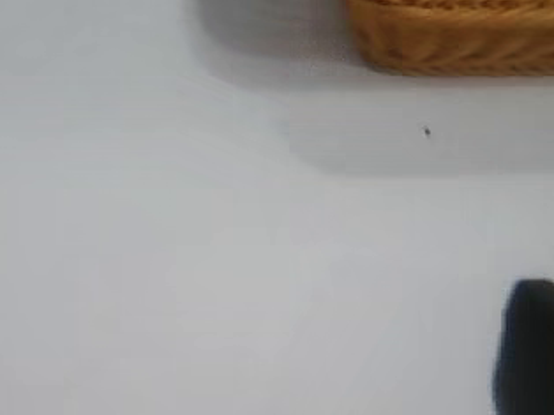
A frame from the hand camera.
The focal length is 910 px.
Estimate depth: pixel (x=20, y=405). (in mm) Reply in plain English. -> 337 mm, roughly.
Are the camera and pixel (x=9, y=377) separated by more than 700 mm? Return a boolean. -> False
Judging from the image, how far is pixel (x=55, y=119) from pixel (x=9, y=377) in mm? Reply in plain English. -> Around 121 mm.
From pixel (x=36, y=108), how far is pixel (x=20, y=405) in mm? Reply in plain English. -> Roughly 138 mm.
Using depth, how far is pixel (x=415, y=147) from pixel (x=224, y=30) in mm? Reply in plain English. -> Best guess: 109 mm.
